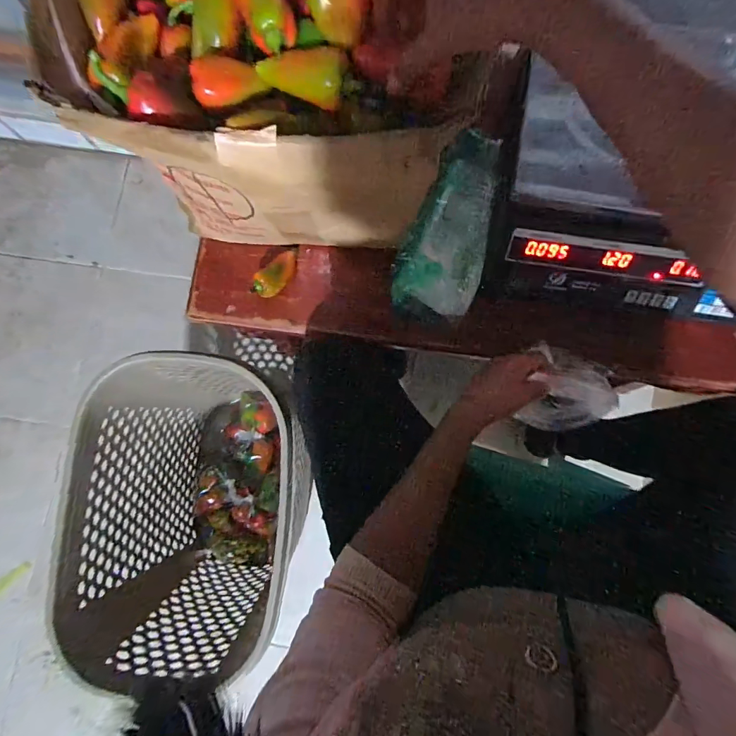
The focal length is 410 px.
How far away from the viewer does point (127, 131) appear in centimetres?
32.8

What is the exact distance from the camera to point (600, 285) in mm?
513

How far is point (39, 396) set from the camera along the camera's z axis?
1091 mm

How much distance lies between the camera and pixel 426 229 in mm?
542

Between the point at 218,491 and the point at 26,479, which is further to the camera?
the point at 26,479

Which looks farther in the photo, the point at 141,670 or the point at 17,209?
the point at 17,209

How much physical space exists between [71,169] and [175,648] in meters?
1.074

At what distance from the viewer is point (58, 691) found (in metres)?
0.585

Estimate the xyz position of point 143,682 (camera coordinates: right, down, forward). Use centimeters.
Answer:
(-30.6, 42.9, 55.8)

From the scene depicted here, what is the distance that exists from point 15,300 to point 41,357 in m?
0.160

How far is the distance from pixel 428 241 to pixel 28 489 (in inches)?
47.86

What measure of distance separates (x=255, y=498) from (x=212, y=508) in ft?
0.291

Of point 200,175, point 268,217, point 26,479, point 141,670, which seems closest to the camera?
point 200,175

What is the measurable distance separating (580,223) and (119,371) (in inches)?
25.32

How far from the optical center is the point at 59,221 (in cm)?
99.1

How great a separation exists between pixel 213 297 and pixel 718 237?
1.781 feet

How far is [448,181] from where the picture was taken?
1.723ft

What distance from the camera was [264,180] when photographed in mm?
355

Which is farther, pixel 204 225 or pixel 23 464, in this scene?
pixel 23 464

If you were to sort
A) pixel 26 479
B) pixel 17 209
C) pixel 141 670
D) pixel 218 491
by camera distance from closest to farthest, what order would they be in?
pixel 141 670, pixel 218 491, pixel 17 209, pixel 26 479

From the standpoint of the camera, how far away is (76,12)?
35.2 cm

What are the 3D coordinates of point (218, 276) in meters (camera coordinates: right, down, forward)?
(-0.209, -0.128, 0.571)

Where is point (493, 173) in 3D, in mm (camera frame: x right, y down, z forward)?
(155, -241, 505)
